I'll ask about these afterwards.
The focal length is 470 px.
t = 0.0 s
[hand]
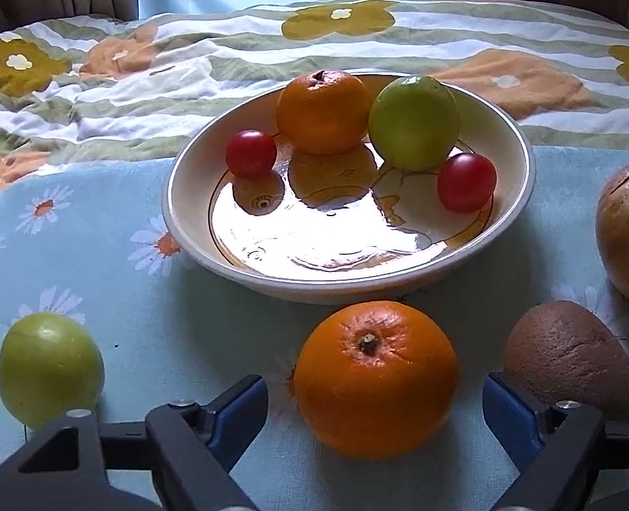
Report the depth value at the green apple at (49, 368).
Around 170 millimetres.
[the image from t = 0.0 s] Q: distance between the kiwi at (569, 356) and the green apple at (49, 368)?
It's about 200 millimetres.
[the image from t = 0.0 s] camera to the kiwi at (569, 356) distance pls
Somewhere near 143 millimetres.
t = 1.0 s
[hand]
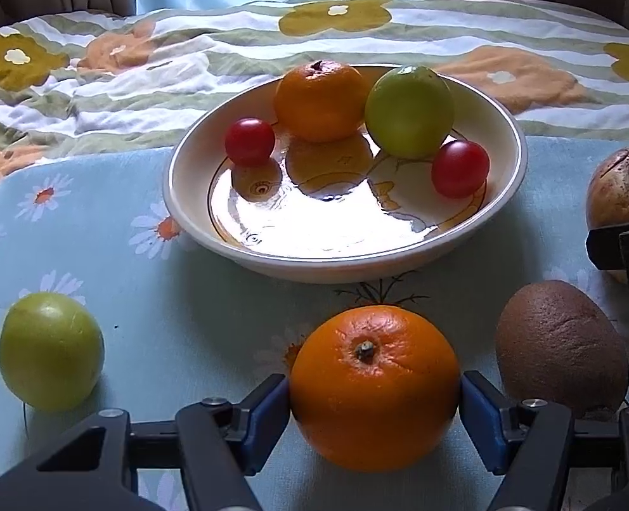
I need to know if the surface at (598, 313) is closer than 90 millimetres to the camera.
no
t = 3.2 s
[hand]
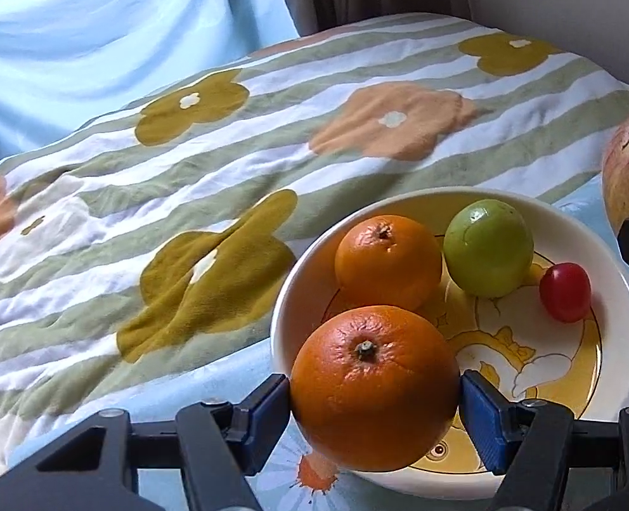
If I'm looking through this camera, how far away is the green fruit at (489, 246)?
The camera is 242 millimetres from the green fruit at (489, 246).
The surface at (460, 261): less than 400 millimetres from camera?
yes
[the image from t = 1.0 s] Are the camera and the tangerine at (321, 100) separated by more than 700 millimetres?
no
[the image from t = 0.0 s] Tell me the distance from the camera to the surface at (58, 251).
It's roughly 286 millimetres from the lens.
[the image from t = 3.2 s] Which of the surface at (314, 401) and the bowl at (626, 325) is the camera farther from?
That would be the bowl at (626, 325).
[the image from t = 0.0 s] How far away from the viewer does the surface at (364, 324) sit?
146 millimetres.
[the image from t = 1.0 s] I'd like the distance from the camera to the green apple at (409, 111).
About 253 millimetres.
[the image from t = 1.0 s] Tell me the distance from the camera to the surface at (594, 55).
The depth is 793 millimetres.
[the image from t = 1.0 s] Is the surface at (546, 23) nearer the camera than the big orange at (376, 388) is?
no
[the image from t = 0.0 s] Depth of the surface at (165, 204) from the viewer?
That's 237 millimetres.
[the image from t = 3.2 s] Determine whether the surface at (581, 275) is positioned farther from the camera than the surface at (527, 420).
yes
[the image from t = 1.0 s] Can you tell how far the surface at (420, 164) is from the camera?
I'd estimate 272 millimetres.
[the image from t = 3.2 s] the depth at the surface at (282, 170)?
Approximately 754 millimetres.
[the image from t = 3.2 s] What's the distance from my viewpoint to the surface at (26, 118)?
It's roughly 1253 millimetres from the lens.
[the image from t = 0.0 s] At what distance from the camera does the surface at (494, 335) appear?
193 millimetres or so.
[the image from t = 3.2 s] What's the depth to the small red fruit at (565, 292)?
Roughly 231 millimetres.
